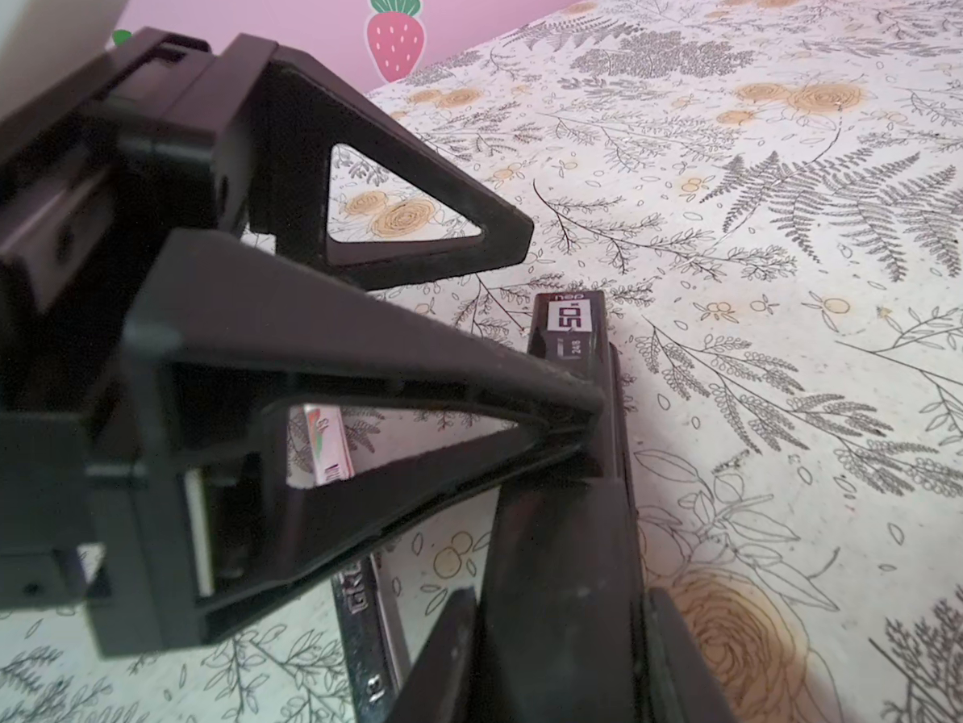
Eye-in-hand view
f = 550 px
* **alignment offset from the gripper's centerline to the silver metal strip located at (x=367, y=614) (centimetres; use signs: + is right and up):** [-5.0, -4.3]
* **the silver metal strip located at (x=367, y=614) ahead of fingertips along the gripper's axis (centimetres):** 3.3
